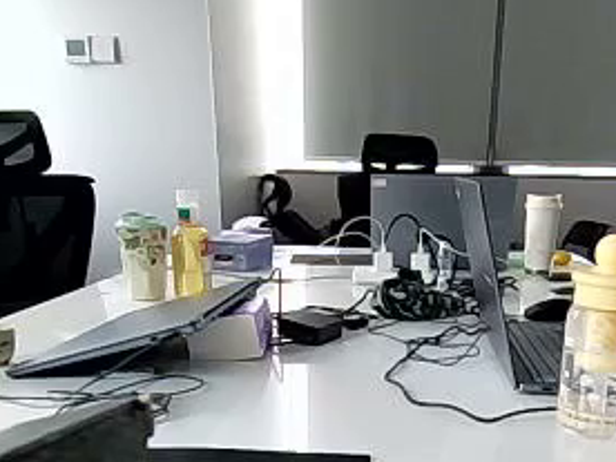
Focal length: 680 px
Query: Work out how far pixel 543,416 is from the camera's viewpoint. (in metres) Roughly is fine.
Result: around 0.65 metres
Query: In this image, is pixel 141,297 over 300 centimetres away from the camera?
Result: nope
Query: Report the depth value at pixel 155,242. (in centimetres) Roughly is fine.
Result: around 122 centimetres
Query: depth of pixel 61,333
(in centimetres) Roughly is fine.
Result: around 99 centimetres
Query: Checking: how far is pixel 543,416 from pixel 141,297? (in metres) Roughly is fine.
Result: around 0.78 metres
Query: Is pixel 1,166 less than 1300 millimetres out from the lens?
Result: nope
